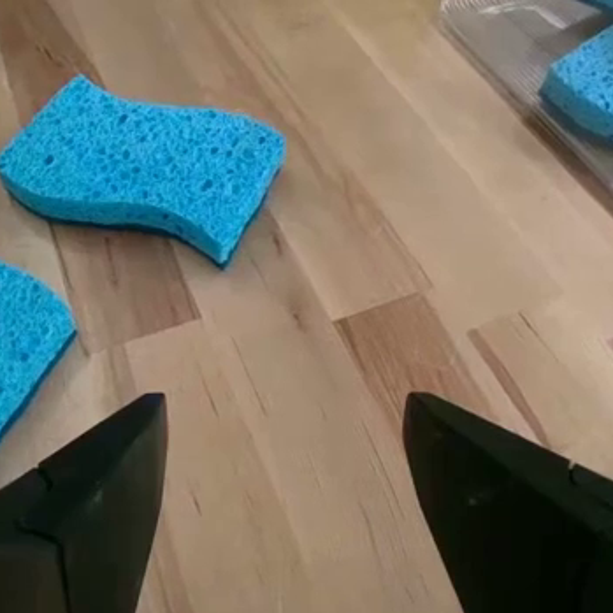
**how long the blue sponges located at <146, 162> in real life
Give it in meters.**
Around 0.107 meters

**Compute the depth of the blue sponges located at <146, 162> in camera coordinates. Give it in meters.**
Around 0.230 meters

